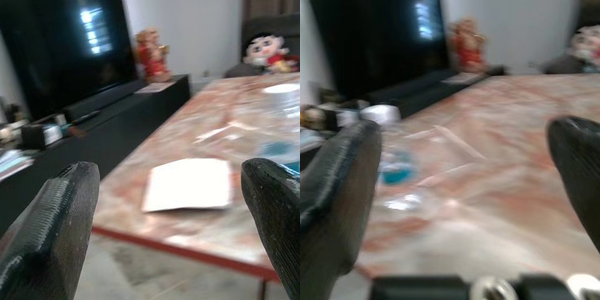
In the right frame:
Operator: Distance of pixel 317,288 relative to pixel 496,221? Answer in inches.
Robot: ~10.1 inches
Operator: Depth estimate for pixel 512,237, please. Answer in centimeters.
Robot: ~27.4 centimeters
